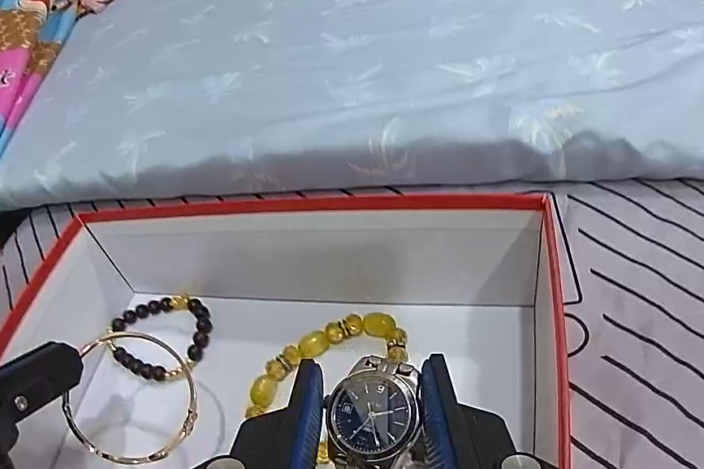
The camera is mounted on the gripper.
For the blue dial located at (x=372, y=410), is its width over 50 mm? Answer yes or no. no
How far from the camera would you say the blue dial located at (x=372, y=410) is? 115 mm
